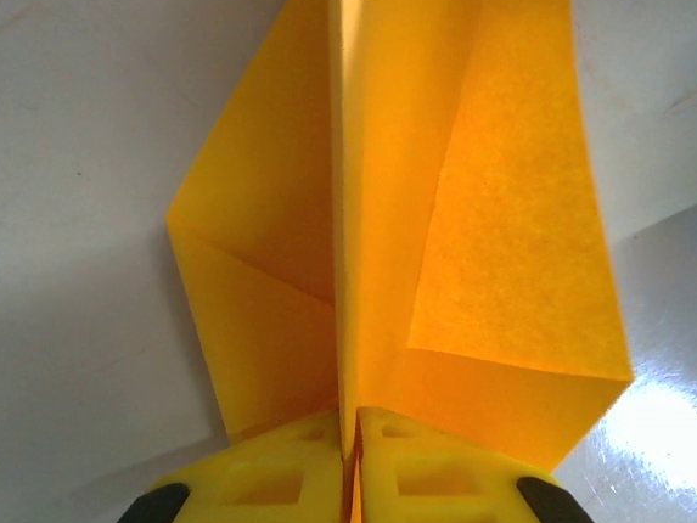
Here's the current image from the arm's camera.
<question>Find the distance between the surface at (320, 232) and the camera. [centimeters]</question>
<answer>Around 8.9 cm.</answer>
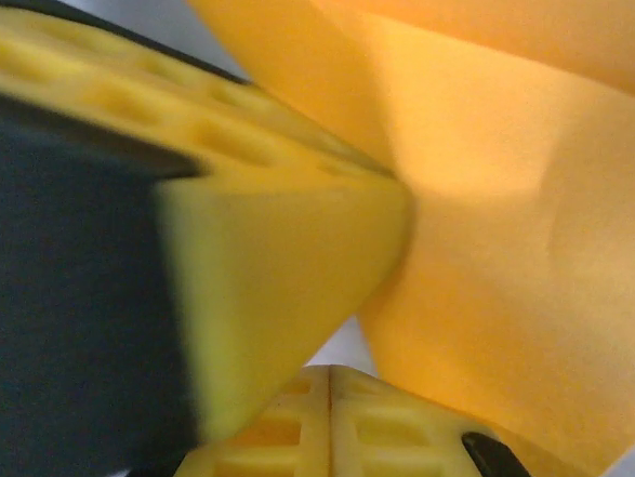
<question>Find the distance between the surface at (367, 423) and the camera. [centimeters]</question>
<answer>Around 7.1 cm.</answer>
